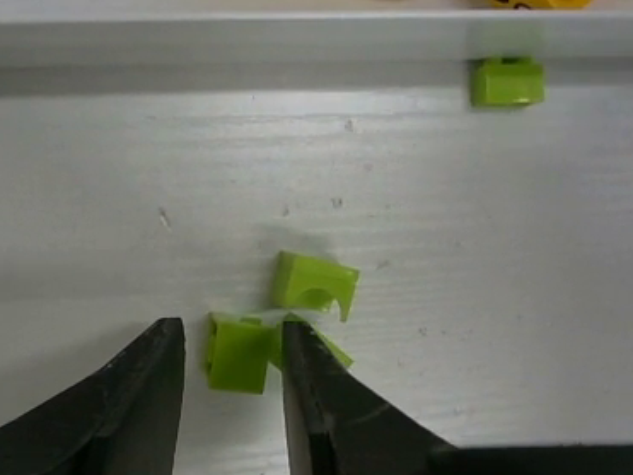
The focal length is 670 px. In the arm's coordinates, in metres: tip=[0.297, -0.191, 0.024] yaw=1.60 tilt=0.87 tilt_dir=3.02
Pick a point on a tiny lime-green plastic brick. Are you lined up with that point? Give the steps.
Tiny lime-green plastic brick: pixel (309, 282)
Where the gripper would land if lowered vertically: (238, 333)
Gap right in the image ≈ 0.016 m
Gap up in the image ≈ 0.012 m
Image right, in the arm's axes = (cos(yaw), sin(yaw)) = (cos(1.60), sin(1.60)) = (-0.029, 1.000)
Image up, in the arm's axes = (-sin(yaw), cos(yaw)) = (-1.000, -0.029)
Move = gap right × image right + gap up × image up = 0.016 × (-0.029, 1.000) + 0.012 × (-1.000, -0.029) = (-0.012, 0.016) m
Target = tip + move = (0.297, -0.191) + (-0.012, 0.016) = (0.285, -0.175) m
Distance to move = √((-0.012)² + 0.016²) = 0.02000 m
Lined up (within 0.02 m)? 0.02000 ≥ 0.02, so no
